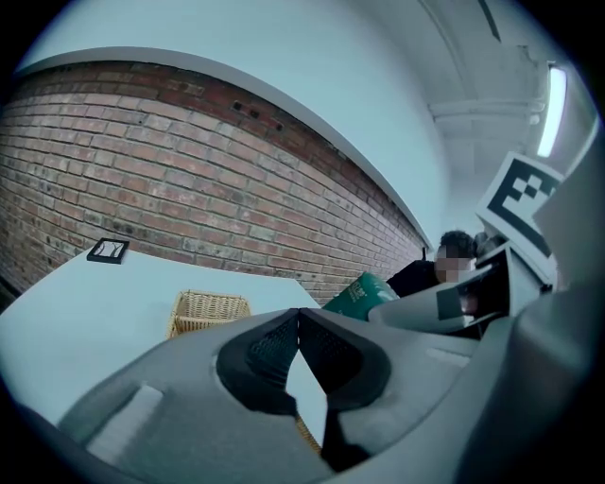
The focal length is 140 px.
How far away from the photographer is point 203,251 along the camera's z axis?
50.9 cm

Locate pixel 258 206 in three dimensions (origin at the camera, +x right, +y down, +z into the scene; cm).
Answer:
(-17.6, -14.0, 57.4)

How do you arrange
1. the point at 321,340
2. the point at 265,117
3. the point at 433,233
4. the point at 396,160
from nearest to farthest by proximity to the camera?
the point at 321,340
the point at 265,117
the point at 396,160
the point at 433,233

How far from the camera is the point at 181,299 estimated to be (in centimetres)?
18.1

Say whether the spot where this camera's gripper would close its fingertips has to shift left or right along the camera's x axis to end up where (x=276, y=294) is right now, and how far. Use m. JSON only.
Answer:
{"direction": "left", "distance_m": 0.092}

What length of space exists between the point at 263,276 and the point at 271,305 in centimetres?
18.6

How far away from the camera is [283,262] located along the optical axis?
0.70m

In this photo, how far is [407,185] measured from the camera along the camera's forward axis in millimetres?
922

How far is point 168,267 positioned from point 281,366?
0.48 m

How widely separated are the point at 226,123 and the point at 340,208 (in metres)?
0.69

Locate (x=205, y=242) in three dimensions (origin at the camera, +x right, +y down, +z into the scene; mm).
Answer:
(-376, 9, 504)

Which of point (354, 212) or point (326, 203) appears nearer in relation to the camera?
point (326, 203)

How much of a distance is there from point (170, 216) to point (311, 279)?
760 mm

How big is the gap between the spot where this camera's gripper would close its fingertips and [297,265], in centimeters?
64.9

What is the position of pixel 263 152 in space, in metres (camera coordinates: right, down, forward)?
(-0.152, -0.356, 0.518)

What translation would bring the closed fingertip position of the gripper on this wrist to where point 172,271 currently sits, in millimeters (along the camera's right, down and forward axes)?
(-398, 43, 234)

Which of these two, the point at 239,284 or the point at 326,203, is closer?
the point at 239,284

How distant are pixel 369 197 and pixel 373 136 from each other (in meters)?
0.39

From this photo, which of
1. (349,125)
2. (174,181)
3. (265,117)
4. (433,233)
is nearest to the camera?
(174,181)

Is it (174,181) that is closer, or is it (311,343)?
(311,343)

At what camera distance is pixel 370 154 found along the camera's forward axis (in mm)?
639

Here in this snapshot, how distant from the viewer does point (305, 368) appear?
0.23 meters

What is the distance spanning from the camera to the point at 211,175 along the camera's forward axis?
45.2cm

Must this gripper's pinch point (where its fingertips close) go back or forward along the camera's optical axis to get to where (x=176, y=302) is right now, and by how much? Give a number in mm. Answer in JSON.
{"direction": "forward", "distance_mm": 55}

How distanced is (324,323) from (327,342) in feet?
0.04

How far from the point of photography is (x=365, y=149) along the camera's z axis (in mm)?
614

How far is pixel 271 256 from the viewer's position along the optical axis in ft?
2.18
